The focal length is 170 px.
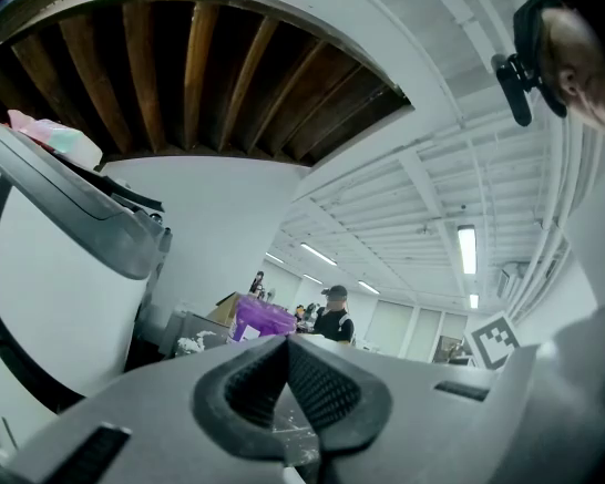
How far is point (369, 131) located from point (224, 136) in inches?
46.73

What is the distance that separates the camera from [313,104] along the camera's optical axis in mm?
1001

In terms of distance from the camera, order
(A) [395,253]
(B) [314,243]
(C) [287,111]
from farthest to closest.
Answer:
(B) [314,243], (A) [395,253], (C) [287,111]

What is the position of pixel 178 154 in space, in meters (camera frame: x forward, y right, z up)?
(1.138, -1.041, 0.783)

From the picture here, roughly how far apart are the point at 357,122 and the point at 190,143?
1434mm

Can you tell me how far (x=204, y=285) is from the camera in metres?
1.372

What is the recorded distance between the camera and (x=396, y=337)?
443.9 centimetres

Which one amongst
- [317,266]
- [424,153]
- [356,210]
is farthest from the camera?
[317,266]

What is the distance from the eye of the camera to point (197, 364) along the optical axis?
0.057 meters

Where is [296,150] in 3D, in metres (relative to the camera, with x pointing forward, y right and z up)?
(1.655, -0.050, 0.970)

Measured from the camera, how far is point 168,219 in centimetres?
116.1

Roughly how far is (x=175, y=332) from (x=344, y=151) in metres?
1.936

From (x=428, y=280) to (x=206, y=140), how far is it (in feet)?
15.947

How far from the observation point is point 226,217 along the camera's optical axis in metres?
1.470

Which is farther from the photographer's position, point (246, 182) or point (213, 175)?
point (246, 182)

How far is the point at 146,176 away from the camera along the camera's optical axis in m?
1.016

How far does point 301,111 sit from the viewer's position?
3.532 feet

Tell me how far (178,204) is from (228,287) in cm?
91.4

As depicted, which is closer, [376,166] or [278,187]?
[376,166]

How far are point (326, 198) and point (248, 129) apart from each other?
5.432 feet

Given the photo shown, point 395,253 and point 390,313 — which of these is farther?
point 390,313

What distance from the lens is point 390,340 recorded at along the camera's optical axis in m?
4.495

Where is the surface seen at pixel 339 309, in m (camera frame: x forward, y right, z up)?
(1.683, 0.404, -0.712)
